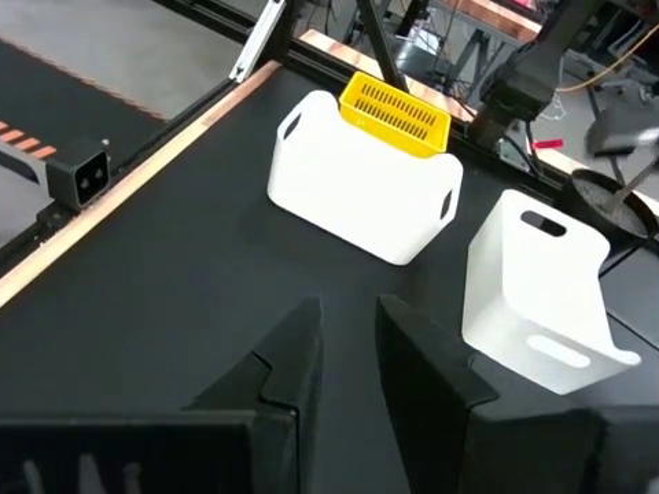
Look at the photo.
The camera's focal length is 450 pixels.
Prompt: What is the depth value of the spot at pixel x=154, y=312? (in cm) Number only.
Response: 36.6

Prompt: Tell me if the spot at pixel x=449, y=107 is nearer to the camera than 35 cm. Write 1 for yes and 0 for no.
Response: 0

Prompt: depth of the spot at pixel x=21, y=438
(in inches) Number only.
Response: 1.3

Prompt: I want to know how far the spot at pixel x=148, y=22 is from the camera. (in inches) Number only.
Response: 85.5

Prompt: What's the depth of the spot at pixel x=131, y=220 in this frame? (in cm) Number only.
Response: 41.8

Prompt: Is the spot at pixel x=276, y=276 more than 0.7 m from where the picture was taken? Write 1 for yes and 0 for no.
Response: 0

